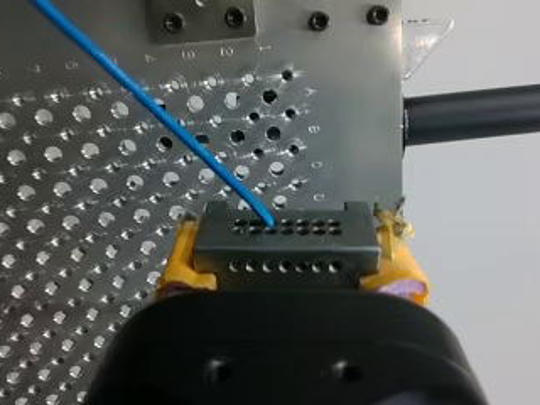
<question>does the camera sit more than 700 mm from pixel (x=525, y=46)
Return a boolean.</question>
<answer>False</answer>
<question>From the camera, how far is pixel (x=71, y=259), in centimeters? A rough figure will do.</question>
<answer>33</answer>
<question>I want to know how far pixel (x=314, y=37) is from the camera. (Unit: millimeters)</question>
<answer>288</answer>
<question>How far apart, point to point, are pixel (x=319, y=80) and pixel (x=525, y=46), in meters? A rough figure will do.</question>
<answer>0.14</answer>
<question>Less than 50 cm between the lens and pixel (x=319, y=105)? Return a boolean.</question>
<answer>True</answer>
